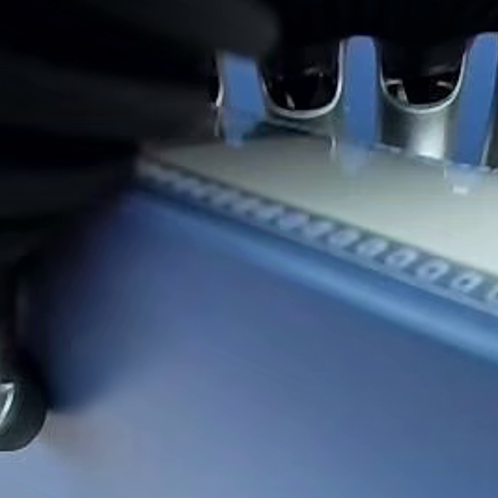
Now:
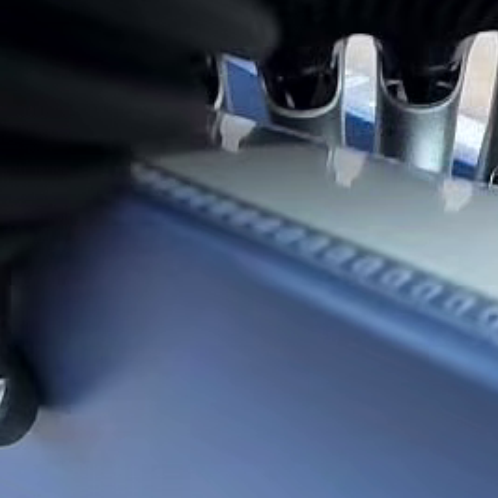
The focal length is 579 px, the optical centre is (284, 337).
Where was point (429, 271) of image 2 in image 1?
moved
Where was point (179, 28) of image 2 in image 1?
on the gripper
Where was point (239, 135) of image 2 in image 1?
on the gripper
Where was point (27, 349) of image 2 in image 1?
on the gripper
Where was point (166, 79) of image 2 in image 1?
on the gripper
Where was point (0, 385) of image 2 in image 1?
on the gripper
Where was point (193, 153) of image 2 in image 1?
on the gripper
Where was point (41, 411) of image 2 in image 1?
on the gripper
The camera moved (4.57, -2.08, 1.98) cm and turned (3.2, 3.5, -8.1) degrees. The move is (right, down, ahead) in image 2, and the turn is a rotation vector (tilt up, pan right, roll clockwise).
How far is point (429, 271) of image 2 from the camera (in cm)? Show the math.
Match in image 1: it moved, so can't triangulate
Depth ≈ 6.4 cm
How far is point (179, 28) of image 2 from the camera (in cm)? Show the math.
Match in image 1: it moves with the camera, so can't triangulate
Depth ≈ 5.7 cm
